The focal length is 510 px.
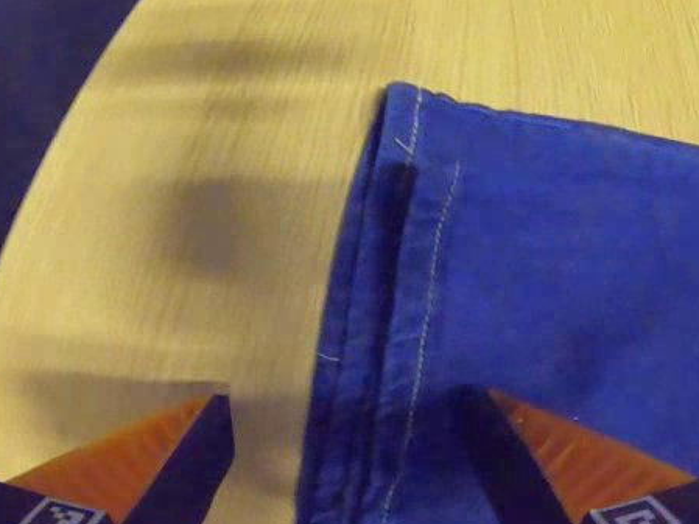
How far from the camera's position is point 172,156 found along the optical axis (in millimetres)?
168

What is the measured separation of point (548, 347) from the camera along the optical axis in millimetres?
145

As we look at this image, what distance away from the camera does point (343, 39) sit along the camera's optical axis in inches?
7.06

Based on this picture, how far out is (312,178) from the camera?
0.164 metres

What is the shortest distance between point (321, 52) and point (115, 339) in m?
0.143

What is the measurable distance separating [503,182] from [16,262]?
7.08 inches

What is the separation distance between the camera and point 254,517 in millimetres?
135

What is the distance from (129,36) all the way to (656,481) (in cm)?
25.4

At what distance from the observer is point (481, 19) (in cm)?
17.9

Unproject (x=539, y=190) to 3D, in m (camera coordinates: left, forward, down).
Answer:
(-0.064, 0.158, -0.026)

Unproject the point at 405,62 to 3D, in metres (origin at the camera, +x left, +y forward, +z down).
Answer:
(-0.022, 0.176, -0.086)

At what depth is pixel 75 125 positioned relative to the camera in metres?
0.172

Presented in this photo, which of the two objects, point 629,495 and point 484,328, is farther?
point 484,328

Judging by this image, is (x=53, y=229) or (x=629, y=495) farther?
(x=53, y=229)

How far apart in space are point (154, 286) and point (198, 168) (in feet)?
0.162

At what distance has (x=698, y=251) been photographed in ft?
0.487

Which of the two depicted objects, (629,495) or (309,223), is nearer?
(629,495)

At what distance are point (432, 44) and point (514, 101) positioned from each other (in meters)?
0.043

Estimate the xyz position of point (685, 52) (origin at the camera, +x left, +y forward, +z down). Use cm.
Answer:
(-15.8, 17.3, -10.3)

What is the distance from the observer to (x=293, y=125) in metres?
0.171

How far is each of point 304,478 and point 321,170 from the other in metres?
0.114
